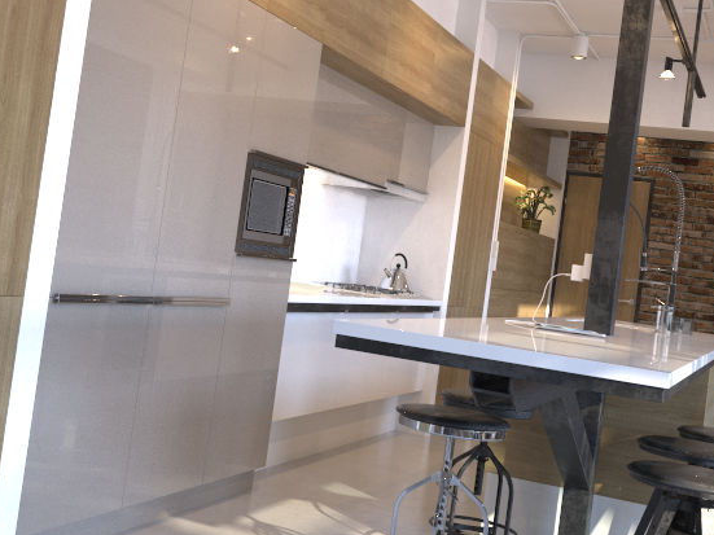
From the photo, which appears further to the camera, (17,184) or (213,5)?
(213,5)

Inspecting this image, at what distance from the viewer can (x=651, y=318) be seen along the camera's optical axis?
416 inches

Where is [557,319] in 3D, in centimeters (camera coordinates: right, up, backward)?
(95, -24, -554)

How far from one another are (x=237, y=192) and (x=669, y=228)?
22.7 feet

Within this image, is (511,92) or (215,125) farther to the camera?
(511,92)

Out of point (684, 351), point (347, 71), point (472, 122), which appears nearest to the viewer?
point (684, 351)

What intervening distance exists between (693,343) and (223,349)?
6.21ft

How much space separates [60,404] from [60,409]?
0.02 m

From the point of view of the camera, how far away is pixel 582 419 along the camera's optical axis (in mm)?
4394

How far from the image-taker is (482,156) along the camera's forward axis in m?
7.92

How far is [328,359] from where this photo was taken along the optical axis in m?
5.77

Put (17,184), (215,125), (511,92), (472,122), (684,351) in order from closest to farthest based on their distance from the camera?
(17,184) < (684,351) < (215,125) < (472,122) < (511,92)

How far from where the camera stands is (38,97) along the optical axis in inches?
125

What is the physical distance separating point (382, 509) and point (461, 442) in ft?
7.84

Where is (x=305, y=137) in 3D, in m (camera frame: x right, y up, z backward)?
(-0.23, 0.57, -5.01)

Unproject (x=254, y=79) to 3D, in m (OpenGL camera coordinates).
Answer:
(-0.40, 0.74, -4.46)

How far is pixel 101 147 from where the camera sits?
11.6 ft

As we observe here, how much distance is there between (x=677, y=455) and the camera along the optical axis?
359 cm

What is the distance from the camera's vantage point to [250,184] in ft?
15.0

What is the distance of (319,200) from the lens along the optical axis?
684cm

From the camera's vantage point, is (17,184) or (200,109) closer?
(17,184)

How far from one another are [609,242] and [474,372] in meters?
1.69

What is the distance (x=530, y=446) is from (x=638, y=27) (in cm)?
168
